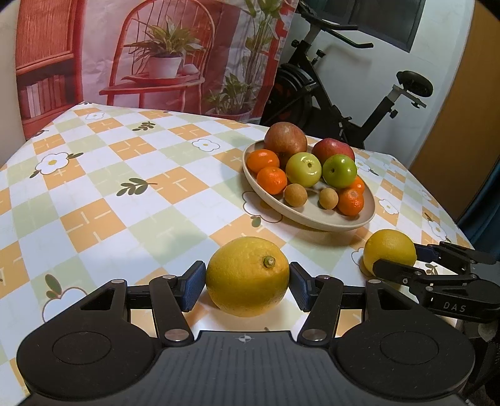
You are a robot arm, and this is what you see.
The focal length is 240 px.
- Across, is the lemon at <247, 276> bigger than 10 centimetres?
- No
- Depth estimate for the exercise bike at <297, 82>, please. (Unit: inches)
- 46.7 inches
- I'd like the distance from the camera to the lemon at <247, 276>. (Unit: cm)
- 12.7 centimetres
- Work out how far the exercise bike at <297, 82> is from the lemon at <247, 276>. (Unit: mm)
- 1349 millimetres
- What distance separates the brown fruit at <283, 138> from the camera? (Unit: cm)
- 30.4 centimetres
